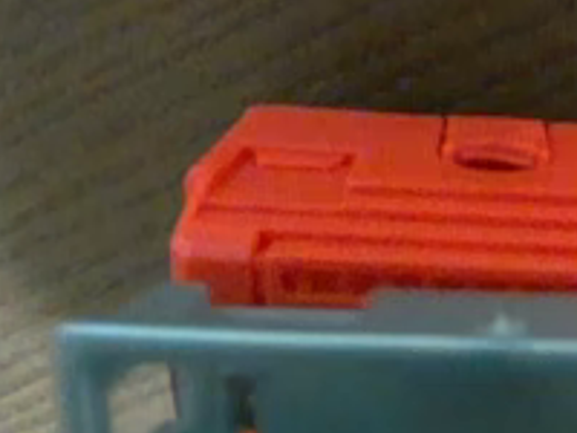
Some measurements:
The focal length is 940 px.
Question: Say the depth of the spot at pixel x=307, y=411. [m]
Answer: About 0.073 metres.

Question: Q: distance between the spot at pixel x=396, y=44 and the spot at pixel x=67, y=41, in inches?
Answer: That's roughly 1.6 inches.

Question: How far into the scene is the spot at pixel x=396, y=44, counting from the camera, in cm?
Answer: 11.3 centimetres from the camera.

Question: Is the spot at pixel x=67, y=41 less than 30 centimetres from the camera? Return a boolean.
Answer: true

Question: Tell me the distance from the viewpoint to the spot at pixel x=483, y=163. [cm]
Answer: Looks like 8.9 centimetres.

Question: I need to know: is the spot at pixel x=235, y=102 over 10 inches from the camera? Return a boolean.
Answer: false

